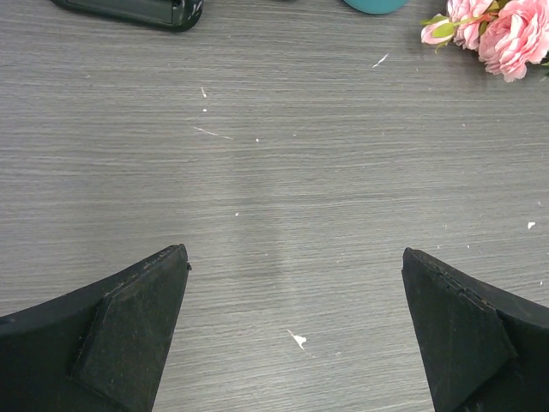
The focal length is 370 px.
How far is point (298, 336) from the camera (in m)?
0.336
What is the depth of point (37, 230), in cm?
30.5
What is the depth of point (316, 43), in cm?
37.9
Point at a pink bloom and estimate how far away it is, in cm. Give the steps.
Position in the image: (518, 36)
Edge pixels: (496, 19), (544, 55)
Size in pixels = √((544 - 496)² + (55 - 19)²) = 60 px
True size ≈ 5.7 cm
Depth = focal length · true size / size in pixels = 370 · 5.7 / 60 = 35.1 cm
